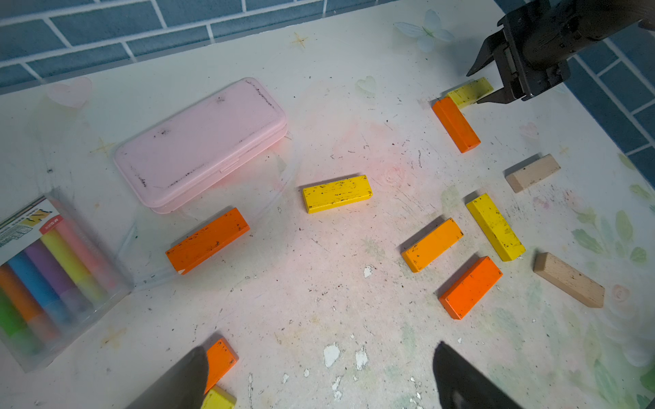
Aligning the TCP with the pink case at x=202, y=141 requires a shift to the left.
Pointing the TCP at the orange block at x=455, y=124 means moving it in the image up.
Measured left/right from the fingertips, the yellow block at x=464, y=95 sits 23.5 centimeters to the right.
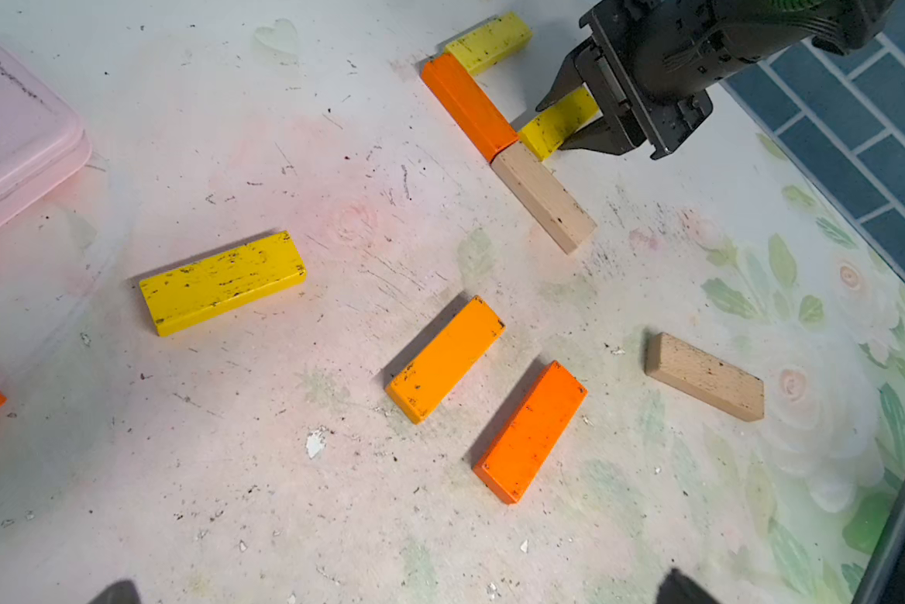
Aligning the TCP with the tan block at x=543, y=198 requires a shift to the right.
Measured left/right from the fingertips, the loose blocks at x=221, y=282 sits 10.1 centimeters to the left.
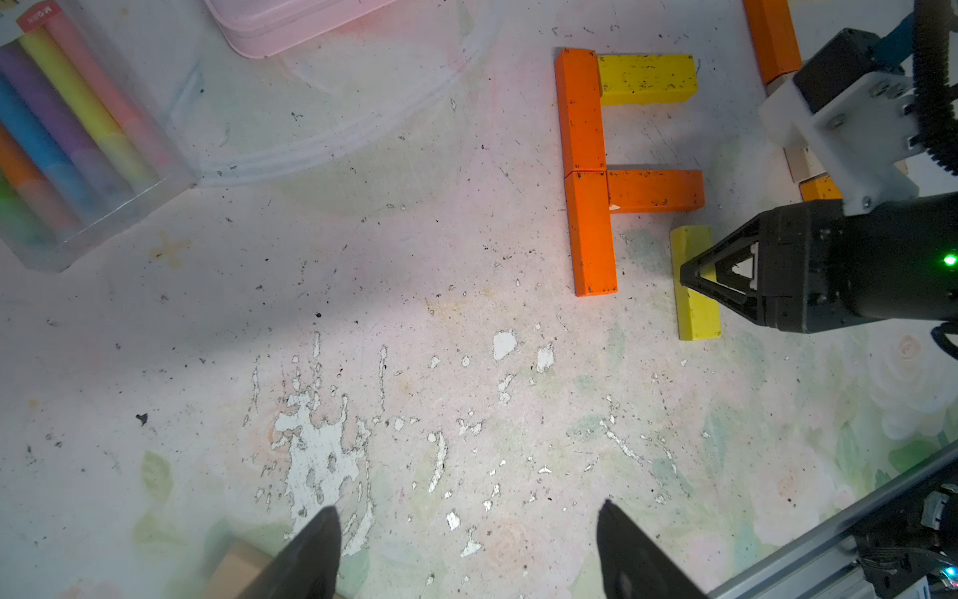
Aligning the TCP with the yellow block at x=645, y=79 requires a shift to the right.
